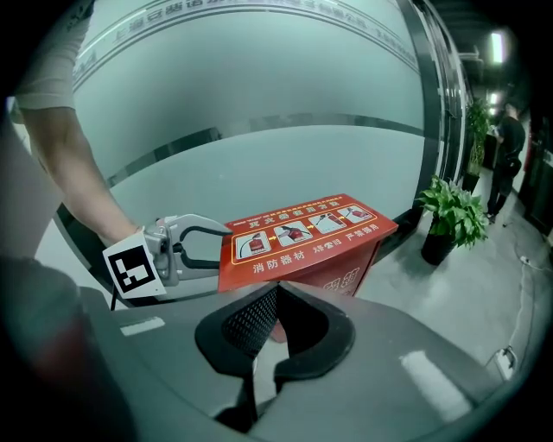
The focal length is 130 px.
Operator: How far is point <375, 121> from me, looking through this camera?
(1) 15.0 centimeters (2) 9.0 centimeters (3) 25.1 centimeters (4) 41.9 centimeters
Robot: (4)
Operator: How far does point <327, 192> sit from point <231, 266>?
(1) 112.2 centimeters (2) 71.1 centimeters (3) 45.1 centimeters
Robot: (3)
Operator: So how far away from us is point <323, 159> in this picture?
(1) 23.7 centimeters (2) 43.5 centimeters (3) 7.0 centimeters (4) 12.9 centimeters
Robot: (2)
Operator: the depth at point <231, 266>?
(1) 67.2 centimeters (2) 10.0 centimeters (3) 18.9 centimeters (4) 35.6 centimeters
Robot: (3)
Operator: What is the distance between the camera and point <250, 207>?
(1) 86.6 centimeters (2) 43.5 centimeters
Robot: (2)
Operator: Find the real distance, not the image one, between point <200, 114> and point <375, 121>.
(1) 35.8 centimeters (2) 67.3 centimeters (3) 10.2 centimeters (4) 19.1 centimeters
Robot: (2)
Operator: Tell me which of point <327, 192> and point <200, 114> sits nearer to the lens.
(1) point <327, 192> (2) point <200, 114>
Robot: (2)
